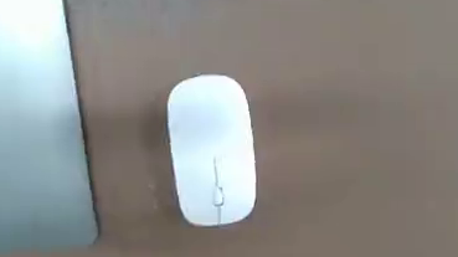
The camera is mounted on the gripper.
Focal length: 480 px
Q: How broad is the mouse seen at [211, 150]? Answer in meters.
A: 0.060 meters
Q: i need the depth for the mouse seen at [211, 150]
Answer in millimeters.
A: 348 millimeters
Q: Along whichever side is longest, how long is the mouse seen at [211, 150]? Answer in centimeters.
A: 11.3 centimeters
